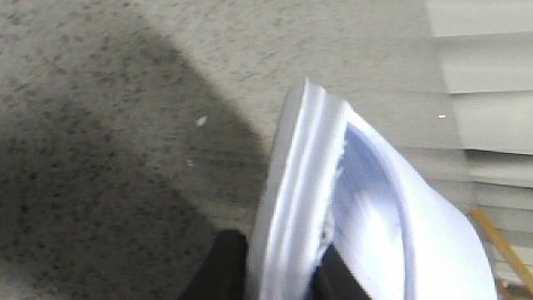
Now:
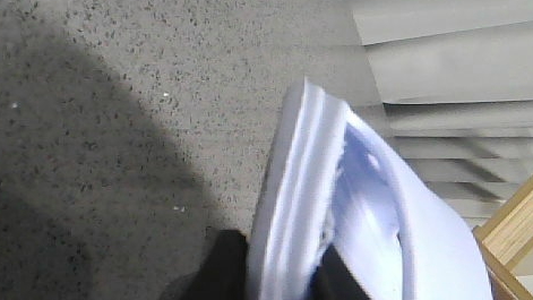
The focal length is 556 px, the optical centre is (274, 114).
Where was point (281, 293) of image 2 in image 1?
moved
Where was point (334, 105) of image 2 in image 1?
moved
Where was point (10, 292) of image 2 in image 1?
out of view
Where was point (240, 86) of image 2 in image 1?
hidden
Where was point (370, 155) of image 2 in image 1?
moved
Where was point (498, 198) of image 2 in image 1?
out of view
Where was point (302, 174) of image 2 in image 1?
moved
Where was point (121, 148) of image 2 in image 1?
hidden
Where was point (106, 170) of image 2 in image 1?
out of view
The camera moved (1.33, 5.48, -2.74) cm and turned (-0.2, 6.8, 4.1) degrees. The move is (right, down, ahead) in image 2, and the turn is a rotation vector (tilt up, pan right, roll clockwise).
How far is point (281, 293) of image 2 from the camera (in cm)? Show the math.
Same point in image 1: it moved, so can't triangulate
Estimated depth: about 9.2 cm
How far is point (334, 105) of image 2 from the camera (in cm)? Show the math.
Same point in image 1: it moved, so can't triangulate
Estimated depth: about 11.4 cm
